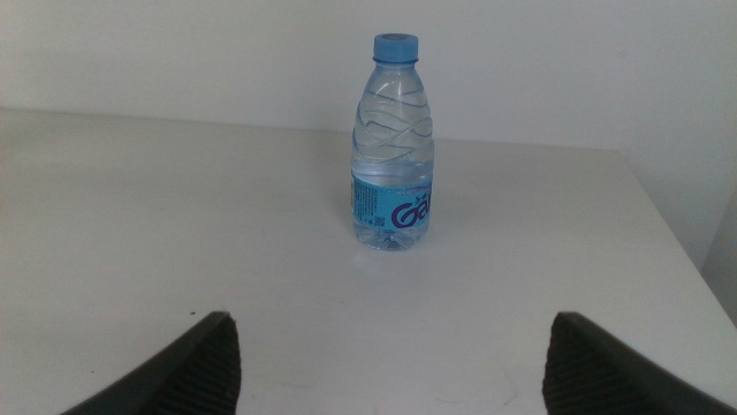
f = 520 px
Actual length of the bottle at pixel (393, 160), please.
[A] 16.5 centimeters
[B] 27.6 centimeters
[A] 16.5 centimeters
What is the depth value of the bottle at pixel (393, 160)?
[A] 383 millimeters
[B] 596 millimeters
[A] 383 millimeters
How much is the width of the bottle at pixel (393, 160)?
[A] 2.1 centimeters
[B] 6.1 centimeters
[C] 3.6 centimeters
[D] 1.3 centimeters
[B] 6.1 centimeters
